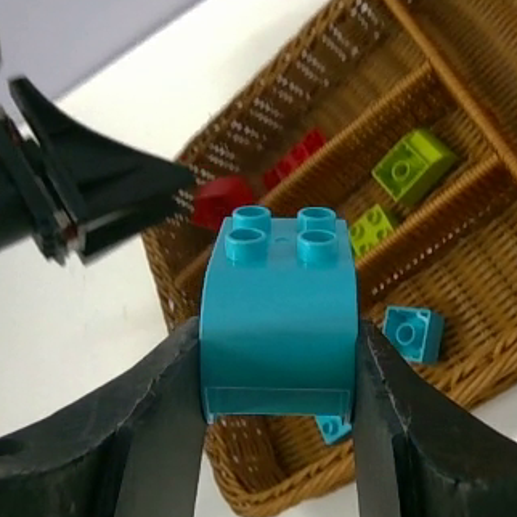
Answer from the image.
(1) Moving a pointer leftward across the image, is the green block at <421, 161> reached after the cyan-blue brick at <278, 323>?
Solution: no
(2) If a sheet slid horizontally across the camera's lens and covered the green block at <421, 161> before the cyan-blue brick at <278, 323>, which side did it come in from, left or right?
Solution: right
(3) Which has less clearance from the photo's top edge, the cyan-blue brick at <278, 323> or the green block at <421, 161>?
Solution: the green block
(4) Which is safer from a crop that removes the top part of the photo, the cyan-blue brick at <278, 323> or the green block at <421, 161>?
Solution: the cyan-blue brick
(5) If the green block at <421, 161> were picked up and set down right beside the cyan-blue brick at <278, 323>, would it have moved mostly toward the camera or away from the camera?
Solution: toward the camera
